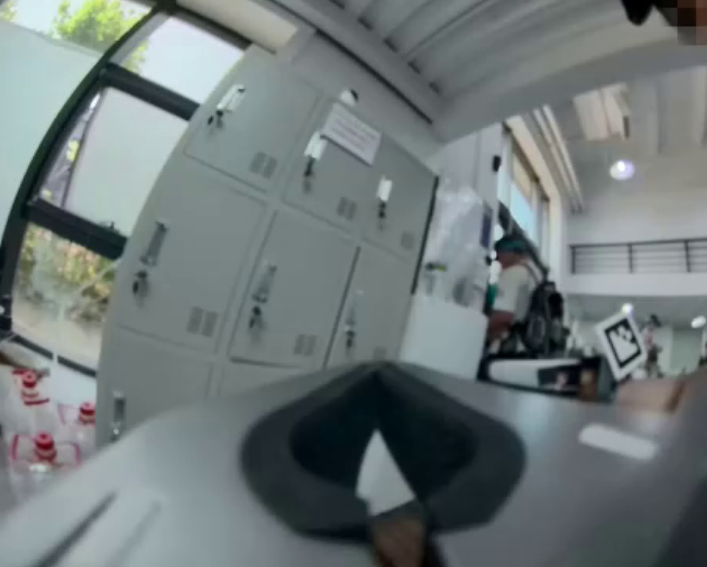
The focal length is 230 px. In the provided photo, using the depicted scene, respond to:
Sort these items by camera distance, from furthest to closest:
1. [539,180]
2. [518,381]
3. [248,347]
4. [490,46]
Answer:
[539,180], [490,46], [248,347], [518,381]

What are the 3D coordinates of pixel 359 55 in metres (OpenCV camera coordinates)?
(0.012, -1.499, 1.130)

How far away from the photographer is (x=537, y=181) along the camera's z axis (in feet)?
13.803

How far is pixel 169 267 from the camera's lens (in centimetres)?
49.7

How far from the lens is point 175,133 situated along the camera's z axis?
99.9 centimetres

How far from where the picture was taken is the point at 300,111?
2.021ft

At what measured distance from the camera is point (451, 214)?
1072mm

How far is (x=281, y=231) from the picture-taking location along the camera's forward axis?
63.7 centimetres

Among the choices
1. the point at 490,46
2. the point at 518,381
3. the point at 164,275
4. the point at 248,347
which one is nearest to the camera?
the point at 518,381

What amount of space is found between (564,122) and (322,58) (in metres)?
5.003

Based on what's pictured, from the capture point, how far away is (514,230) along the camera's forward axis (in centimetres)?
316.9

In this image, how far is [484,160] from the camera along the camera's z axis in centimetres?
208.4

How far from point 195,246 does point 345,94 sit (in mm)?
751

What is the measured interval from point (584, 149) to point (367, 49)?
5501 millimetres

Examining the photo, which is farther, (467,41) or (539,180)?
(539,180)

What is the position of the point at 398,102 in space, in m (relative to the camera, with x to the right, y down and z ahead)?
(0.317, -1.320, 1.392)

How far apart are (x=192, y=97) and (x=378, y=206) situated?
1.304 metres

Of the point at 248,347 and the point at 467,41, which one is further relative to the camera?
the point at 467,41

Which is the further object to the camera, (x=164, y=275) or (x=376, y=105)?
(x=376, y=105)

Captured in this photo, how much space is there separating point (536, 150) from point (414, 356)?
5098 millimetres

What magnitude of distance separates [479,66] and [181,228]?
1.951 metres

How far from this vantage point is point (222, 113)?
19.61 inches

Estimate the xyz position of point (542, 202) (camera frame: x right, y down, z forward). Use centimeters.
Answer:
(455.2, -184.2, 442.7)
